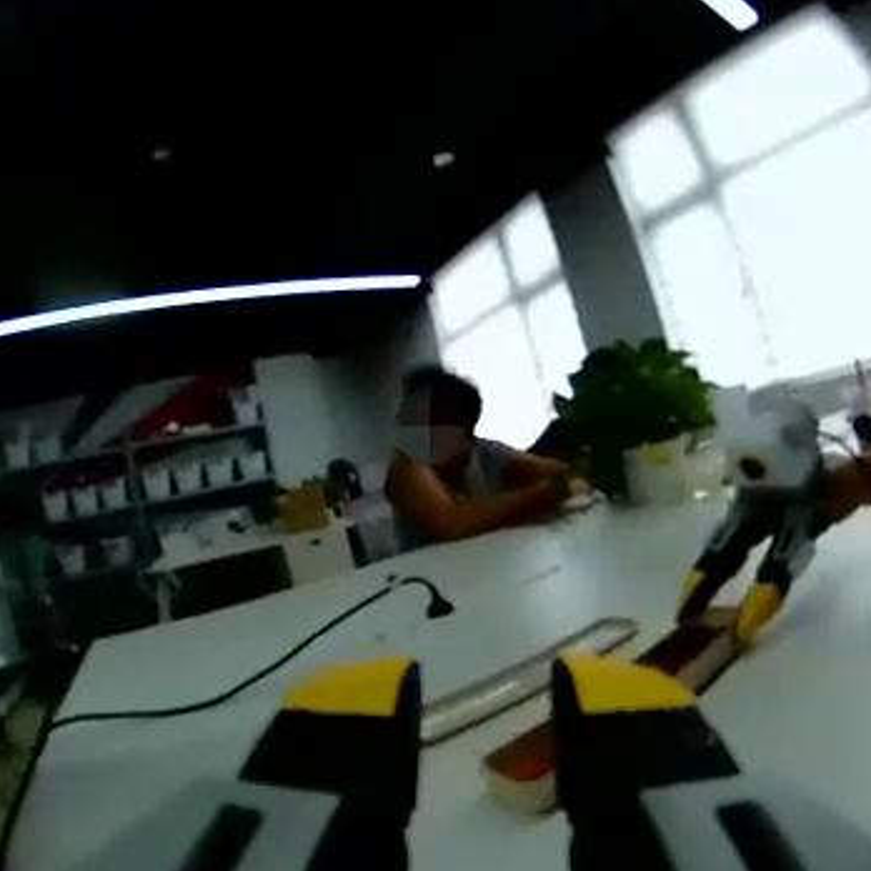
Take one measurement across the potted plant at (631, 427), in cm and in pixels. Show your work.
True span ≈ 31.9 cm
Edge pixels: (585, 450), (707, 392)
Span in the image = √((707 − 585)² + (450 − 392)²) = 135 px
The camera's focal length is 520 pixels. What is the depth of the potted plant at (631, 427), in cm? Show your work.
Distance = focal length × true span / span in the image = 520 × 31.9 / 135 = 122.9 cm
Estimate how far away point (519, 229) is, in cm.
372.2
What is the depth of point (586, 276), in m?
3.312
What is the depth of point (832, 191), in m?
1.988
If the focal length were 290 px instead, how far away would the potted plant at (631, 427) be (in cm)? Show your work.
Distance = focal length × true span / span in the image = 290 × 31.9 / 135 = 68.5 cm
